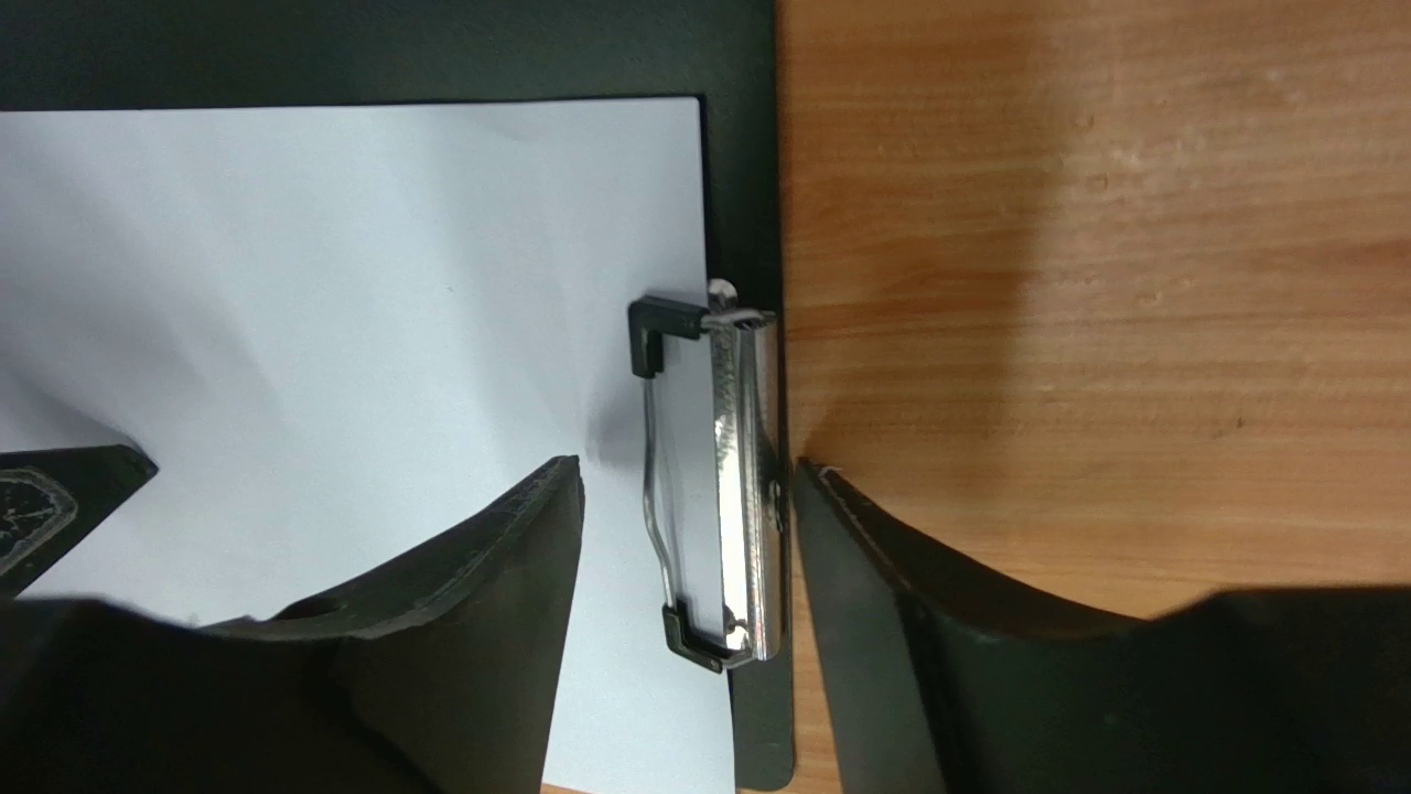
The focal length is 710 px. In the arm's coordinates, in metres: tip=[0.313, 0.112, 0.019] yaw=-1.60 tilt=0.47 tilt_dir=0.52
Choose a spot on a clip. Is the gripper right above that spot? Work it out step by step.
Clip: pixel (729, 496)
Going straight down, the gripper lands at: (695, 471)
Offset right in the image ≈ 0.008 m
Offset up in the image ≈ -0.002 m
Image right, in the arm's axes = (cos(yaw), sin(yaw)) = (cos(-1.60), sin(-1.60)) = (-0.029, -1.000)
Image up, in the arm's axes = (-sin(yaw), cos(yaw)) = (1.000, -0.029)
Move = offset right × image right + offset up × image up = 0.008 × (-0.029, -1.000) + (-0.002) × (1.000, -0.029) = (-0.002, -0.008) m
Target = tip + move = (0.313, 0.112) + (-0.002, -0.008) = (0.311, 0.104) m
Length of the move = √((-0.002)² + (-0.008)²) = 0.008 m
Lined up (within 0.02 m)? 0.008 < 0.02, so yes
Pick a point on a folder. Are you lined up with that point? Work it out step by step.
Folder: pixel (331, 51)
Going straight down, the gripper lands at: (695, 471)
Offset right in the image ≈ -0.071 m
Offset up in the image ≈ 0.081 m
Image right, in the arm's axes = (cos(yaw), sin(yaw)) = (cos(-1.60), sin(-1.60)) = (-0.029, -1.000)
Image up, in the arm's axes = (-sin(yaw), cos(yaw)) = (1.000, -0.029)
Move = offset right × image right + offset up × image up = -0.071 × (-0.029, -1.000) + 0.081 × (1.000, -0.029) = (0.083, 0.069) m
Target = tip + move = (0.313, 0.112) + (0.083, 0.069) = (0.396, 0.181) m
Length of the move = √(0.083² + 0.069²) = 0.108 m
Lined up (within 0.02 m)? 0.108 ≥ 0.02, so no
